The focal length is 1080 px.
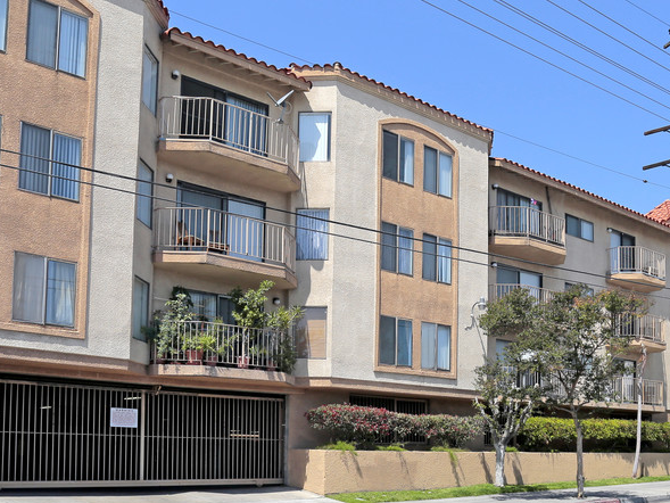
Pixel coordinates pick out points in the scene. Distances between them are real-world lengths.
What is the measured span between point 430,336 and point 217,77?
9394 mm

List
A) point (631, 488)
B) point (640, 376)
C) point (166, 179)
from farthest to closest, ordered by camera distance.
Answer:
point (640, 376) → point (631, 488) → point (166, 179)

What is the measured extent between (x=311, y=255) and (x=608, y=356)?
7979 mm

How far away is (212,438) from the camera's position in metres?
26.6

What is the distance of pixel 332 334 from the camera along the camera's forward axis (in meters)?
27.7

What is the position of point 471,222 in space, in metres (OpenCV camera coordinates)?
(4.14, -0.88, 32.68)

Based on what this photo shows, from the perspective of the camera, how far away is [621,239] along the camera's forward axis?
41989 mm

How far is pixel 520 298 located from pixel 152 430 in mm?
10226

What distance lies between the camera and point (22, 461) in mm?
22945

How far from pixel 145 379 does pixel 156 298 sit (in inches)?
76.6

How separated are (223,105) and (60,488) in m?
9.80

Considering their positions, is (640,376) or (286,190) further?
(640,376)

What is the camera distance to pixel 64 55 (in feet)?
74.5

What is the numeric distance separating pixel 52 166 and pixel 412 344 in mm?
11738

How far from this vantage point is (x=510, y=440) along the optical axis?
33122 mm

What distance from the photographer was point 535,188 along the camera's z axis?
1451 inches

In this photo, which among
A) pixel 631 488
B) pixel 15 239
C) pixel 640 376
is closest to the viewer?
pixel 15 239

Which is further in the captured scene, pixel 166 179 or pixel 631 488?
pixel 631 488

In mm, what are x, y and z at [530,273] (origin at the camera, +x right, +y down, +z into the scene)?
(6625, 758, 36436)

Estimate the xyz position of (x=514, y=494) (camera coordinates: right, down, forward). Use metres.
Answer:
(4.69, 6.33, 28.29)

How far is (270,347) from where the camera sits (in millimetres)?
26764

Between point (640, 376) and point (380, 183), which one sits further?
point (640, 376)

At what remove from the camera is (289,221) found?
93.1 feet
